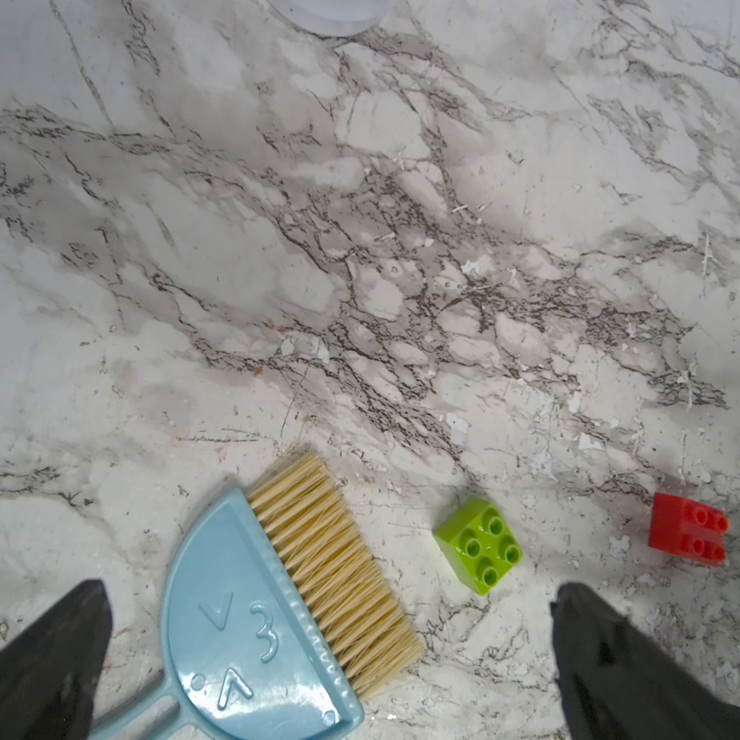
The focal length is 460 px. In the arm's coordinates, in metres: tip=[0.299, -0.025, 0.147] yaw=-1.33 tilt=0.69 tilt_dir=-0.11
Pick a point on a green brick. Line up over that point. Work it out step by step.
Green brick: pixel (481, 549)
Where the gripper would land: (254, 502)
Offset right in the image ≈ 0.111 m
Offset up in the image ≈ -0.024 m
Image right, in the arm's axes = (cos(yaw), sin(yaw)) = (cos(-1.33), sin(-1.33)) = (0.238, -0.971)
Image up, in the arm's axes = (-sin(yaw), cos(yaw)) = (0.971, 0.238)
Move = offset right · image right + offset up · image up = 0.111 · (0.238, -0.971) + (-0.024) · (0.971, 0.238) = (0.003, -0.113) m
Goal = tip + move = (0.299, -0.025) + (0.003, -0.113) = (0.302, -0.138) m
Distance to move = √(0.003² + (-0.113)²) = 0.113 m
Already lined up (within 0.02 m)? 0.113 ≥ 0.02, so no
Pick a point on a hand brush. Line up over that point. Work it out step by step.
Hand brush: pixel (288, 634)
Where the gripper would land: (254, 502)
Offset right in the image ≈ 0.018 m
Offset up in the image ≈ -0.058 m
Image right, in the arm's axes = (cos(yaw), sin(yaw)) = (cos(-1.33), sin(-1.33)) = (0.238, -0.971)
Image up, in the arm's axes = (-sin(yaw), cos(yaw)) = (0.971, 0.238)
Move = offset right · image right + offset up · image up = 0.018 · (0.238, -0.971) + (-0.058) · (0.971, 0.238) = (-0.052, -0.031) m
Goal = tip + move = (0.299, -0.025) + (-0.052, -0.031) = (0.247, -0.056) m
Distance to move = √((-0.052)² + (-0.031)²) = 0.061 m
Already lined up (within 0.02 m)? 0.061 ≥ 0.02, so no
